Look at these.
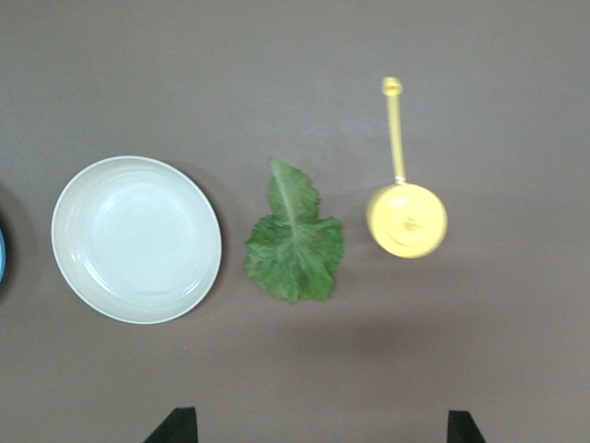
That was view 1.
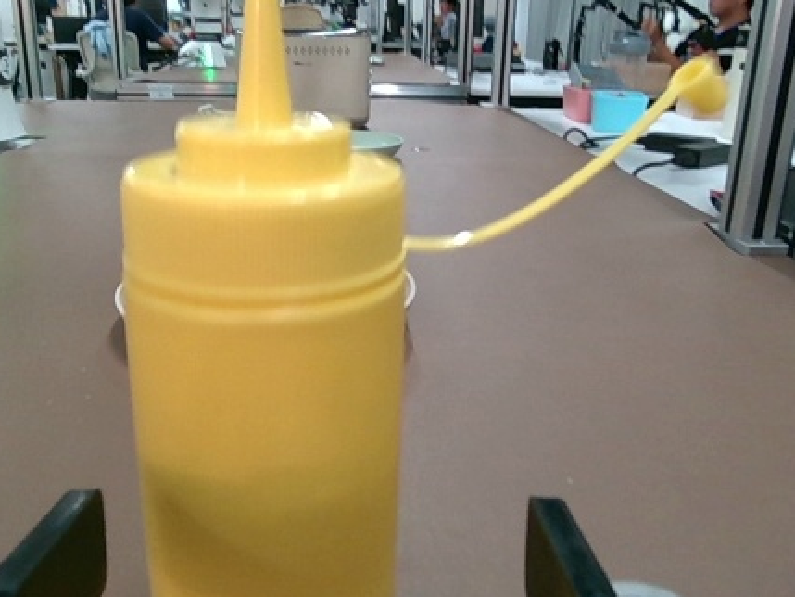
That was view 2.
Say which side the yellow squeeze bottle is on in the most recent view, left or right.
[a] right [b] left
[b] left
